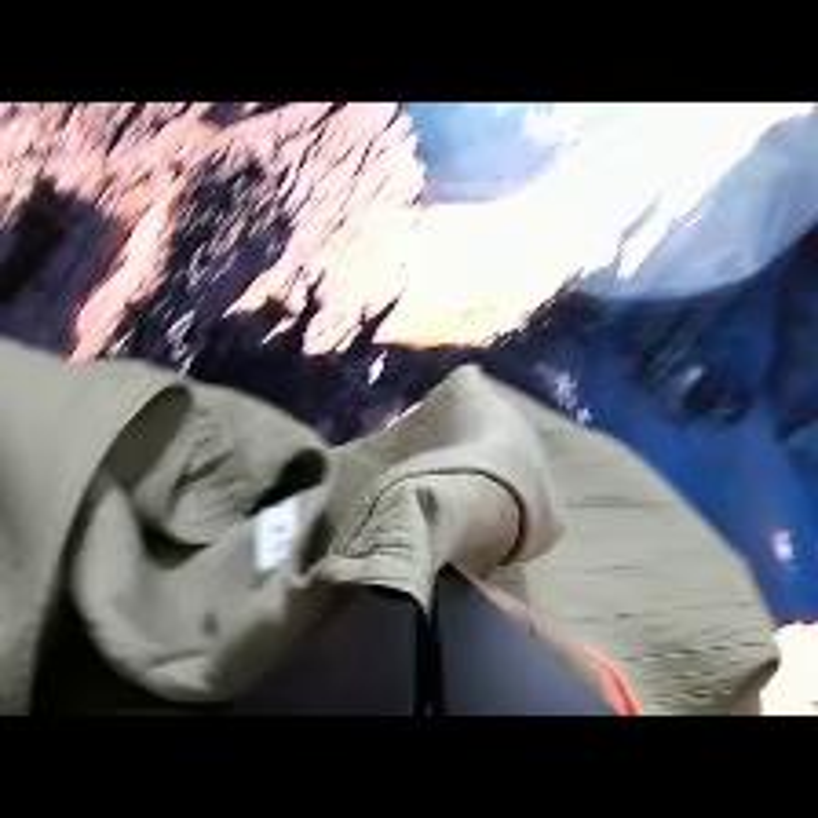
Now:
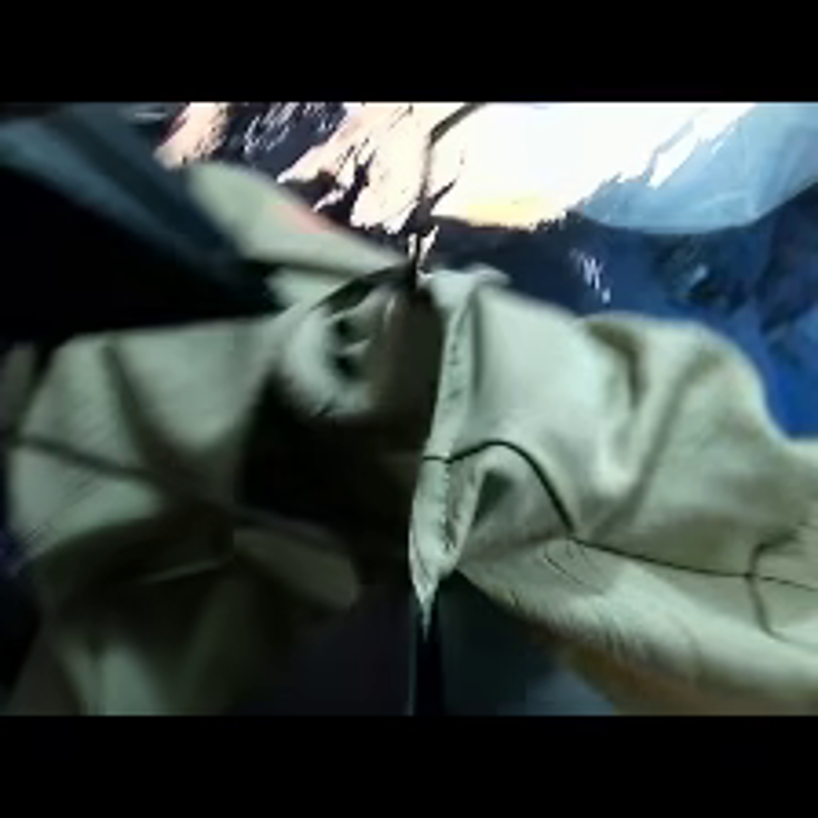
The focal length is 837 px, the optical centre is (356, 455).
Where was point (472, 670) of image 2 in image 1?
on the gripper
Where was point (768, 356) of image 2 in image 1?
[789, 472]
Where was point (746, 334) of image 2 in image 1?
[756, 447]
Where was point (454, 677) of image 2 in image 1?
on the gripper
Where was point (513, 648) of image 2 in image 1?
on the gripper
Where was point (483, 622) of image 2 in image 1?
on the gripper
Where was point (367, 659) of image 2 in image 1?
on the gripper
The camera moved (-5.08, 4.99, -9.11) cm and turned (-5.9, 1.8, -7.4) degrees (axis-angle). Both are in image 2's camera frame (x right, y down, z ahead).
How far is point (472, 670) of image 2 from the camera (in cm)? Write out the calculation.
In image 1: it moves with the camera, so can't triangulate
Depth ≈ 11.5 cm
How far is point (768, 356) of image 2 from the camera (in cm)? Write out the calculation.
In image 1: (789, 472)
Lens distortion: small
With the camera's turn undone = (789, 472) rotated by (5.9, -1.8, 7.4) degrees = (756, 439)
Shift in y = 439 − 356 = 83 px
Pixels from centre = 439 − 455 = -16 px
Depth = (focal length × move down − pixels from centre × move ahead) / shift = (837 × 4.99 − (-16) × (-9.11)) / 83 = (4176.63 − 145.76) / 83 = 4030.87 / 83 = 48.6 cm
